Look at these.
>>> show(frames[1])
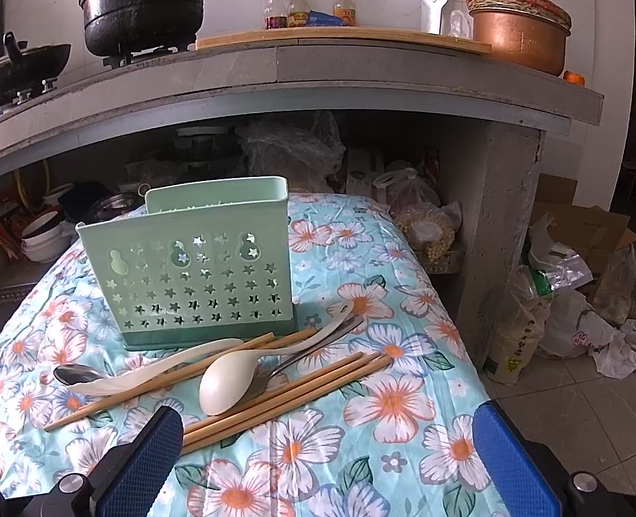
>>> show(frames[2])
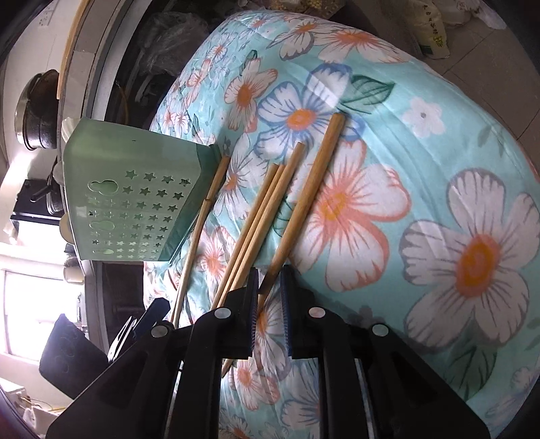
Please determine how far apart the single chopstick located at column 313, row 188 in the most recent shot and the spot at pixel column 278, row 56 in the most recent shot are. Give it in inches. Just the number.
4.3
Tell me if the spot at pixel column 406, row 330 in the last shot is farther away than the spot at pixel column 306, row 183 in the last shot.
No.
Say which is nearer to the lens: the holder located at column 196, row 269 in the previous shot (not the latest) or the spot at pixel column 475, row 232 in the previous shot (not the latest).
holder located at column 196, row 269 in the previous shot (not the latest)
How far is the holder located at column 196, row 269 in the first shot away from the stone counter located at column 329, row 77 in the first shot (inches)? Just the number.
13.9
